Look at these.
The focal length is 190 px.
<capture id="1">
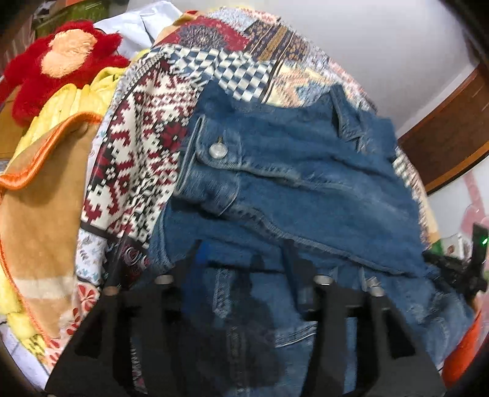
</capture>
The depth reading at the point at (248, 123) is 22.5 cm.
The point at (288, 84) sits 28.1 cm from the camera.
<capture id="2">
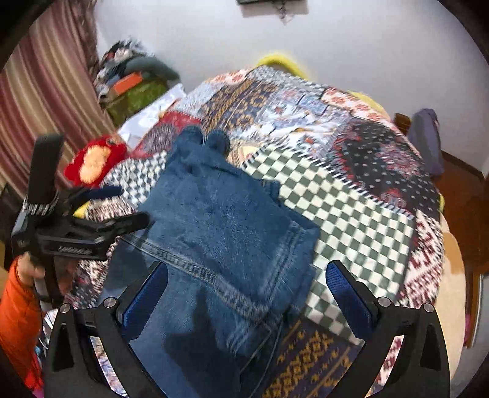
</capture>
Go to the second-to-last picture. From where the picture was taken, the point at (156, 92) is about 18.2 cm away.
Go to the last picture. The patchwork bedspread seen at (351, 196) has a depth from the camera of 24.9 cm.
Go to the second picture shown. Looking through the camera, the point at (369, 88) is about 87.9 cm away.
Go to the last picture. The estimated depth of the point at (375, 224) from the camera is 21.9 cm.
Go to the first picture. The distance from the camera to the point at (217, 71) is 23.5 cm.
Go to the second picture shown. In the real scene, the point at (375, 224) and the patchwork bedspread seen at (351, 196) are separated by 5.6 cm, point to point.
